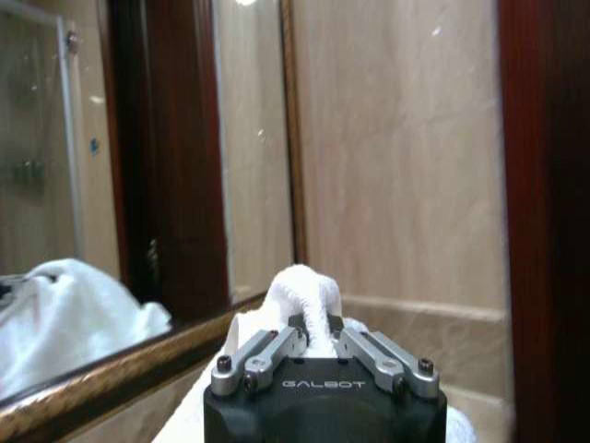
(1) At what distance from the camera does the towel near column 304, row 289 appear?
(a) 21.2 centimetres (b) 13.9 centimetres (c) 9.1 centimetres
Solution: a
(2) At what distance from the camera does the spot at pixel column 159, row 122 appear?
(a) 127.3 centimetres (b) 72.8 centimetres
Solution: a
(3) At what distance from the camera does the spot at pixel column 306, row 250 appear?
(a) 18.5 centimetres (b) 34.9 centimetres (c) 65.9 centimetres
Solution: c
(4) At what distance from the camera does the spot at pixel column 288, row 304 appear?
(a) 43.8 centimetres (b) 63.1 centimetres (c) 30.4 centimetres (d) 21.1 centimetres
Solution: d
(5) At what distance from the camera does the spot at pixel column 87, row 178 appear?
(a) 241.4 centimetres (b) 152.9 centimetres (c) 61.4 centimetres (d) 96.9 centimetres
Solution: b
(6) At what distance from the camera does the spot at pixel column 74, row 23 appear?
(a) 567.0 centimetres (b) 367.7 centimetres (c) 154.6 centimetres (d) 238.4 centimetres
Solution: c
